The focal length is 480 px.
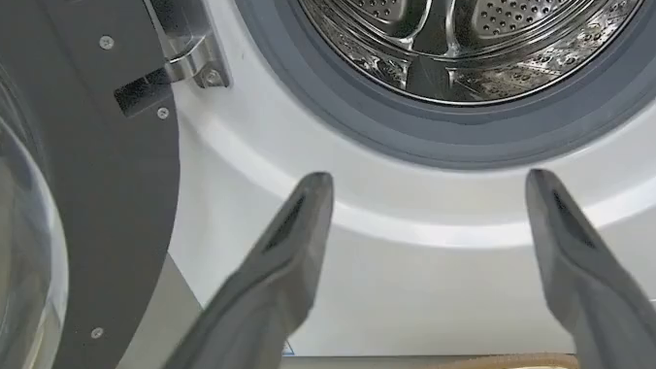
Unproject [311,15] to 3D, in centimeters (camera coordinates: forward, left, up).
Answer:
(40.2, 1.5, 14.2)

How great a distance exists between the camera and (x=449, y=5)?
0.675 metres

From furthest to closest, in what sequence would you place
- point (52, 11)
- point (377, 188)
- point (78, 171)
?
point (377, 188), point (78, 171), point (52, 11)

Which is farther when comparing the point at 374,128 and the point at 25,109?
the point at 374,128

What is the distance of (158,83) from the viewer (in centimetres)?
34.7

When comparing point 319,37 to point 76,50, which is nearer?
point 76,50

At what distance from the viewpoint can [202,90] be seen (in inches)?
15.75

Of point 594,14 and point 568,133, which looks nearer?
point 568,133

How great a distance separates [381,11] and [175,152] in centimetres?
45.1

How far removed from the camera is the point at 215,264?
0.518m

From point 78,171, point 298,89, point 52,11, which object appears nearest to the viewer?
point 52,11

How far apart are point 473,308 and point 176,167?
0.327 metres

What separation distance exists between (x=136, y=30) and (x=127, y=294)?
183 millimetres

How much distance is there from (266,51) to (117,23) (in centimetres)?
9.7

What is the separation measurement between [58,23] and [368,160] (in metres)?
0.232

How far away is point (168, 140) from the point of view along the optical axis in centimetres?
35.6

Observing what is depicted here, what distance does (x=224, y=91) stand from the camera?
15.71 inches

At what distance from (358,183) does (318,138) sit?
57mm

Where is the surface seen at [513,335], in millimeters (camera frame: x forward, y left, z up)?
(528, -210, -177)

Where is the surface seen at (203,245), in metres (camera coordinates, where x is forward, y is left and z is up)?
(0.502, 0.119, -0.058)

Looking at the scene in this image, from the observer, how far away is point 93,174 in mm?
324

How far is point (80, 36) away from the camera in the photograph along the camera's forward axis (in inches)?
11.50

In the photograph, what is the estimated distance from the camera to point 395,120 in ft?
1.350
